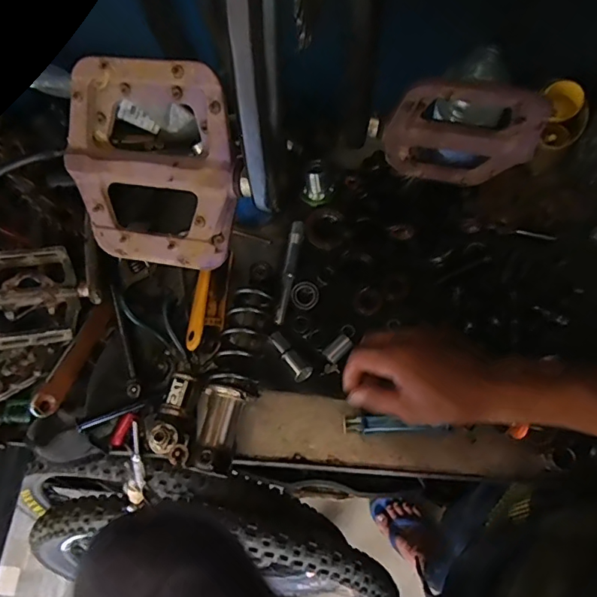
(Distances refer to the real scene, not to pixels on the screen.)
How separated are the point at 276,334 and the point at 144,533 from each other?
0.275m

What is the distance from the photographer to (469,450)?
1.653 ft

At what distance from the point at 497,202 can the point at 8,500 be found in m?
0.813

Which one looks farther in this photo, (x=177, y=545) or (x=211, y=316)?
(x=211, y=316)

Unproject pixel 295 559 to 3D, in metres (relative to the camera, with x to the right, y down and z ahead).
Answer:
(-0.005, 0.377, 0.708)

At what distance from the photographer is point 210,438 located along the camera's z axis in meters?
0.478

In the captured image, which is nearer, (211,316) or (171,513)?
(171,513)

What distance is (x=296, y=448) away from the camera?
52.5 centimetres

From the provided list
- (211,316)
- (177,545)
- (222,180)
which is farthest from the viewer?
(211,316)

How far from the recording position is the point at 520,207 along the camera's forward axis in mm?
579

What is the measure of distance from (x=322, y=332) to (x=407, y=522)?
2.823ft

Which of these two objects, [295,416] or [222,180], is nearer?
[222,180]

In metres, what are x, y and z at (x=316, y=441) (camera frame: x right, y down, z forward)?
(0.020, 0.154, 0.526)

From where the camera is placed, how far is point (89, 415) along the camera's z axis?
0.510m

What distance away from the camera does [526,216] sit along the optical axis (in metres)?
0.575

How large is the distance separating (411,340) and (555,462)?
19.6cm

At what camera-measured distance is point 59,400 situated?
0.518 meters

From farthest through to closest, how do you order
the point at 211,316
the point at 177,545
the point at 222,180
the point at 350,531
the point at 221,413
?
the point at 350,531, the point at 211,316, the point at 221,413, the point at 177,545, the point at 222,180

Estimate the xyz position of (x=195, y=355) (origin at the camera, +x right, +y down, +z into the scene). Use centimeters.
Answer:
(-11.8, 6.5, 55.7)

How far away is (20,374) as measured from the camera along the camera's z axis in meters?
0.538

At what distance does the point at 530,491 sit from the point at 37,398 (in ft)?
1.721

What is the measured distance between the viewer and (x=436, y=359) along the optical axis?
40.9 cm

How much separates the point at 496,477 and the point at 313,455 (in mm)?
186
